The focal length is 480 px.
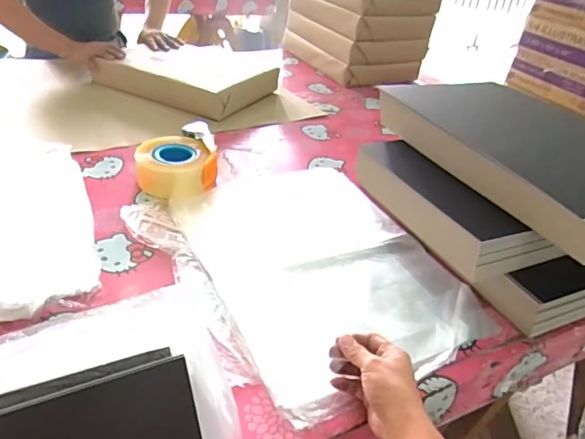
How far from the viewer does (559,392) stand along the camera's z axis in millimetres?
1586

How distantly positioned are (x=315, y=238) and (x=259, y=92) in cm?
54.9

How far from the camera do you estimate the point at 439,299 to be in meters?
0.637

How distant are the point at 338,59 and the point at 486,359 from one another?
3.073 ft

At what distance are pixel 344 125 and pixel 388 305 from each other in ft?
1.820

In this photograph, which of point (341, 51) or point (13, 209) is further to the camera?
point (341, 51)

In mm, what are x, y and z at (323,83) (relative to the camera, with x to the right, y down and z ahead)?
(83, -370, 1310)

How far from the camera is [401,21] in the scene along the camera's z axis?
1.252m

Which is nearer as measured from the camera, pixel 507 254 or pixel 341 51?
pixel 507 254

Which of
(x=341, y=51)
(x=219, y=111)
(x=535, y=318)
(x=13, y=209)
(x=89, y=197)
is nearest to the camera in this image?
(x=535, y=318)

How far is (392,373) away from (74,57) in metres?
1.085

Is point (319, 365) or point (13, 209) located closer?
point (319, 365)

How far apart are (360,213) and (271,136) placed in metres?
0.308

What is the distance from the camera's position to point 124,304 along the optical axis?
38.8cm

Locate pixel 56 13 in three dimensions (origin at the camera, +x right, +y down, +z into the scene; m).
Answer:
(-0.638, -0.555, 1.259)

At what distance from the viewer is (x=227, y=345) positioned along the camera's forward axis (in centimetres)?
54.7

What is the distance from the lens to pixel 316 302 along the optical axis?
620 mm

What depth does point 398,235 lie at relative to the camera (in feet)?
2.471

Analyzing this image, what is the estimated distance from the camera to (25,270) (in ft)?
1.888

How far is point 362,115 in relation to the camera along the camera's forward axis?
1131mm

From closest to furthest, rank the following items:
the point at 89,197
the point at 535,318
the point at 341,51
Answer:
the point at 535,318
the point at 89,197
the point at 341,51

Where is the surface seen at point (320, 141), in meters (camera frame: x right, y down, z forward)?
(0.059, -0.163, 1.007)

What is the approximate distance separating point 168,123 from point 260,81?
243 millimetres
